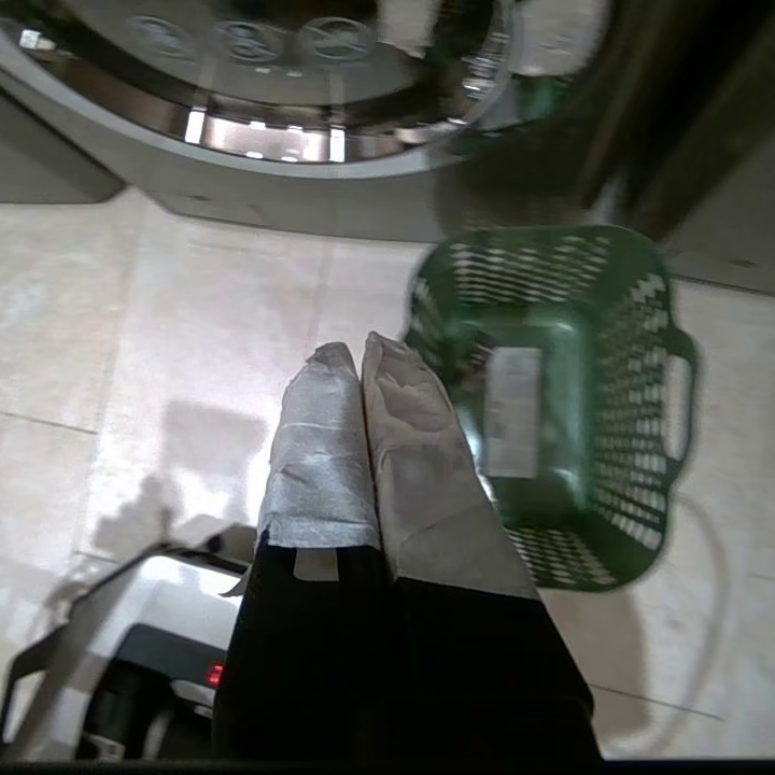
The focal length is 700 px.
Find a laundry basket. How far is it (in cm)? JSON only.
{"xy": [549, 340], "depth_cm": 102.8}
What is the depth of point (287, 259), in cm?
113.3
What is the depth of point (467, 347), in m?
1.054
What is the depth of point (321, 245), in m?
1.122
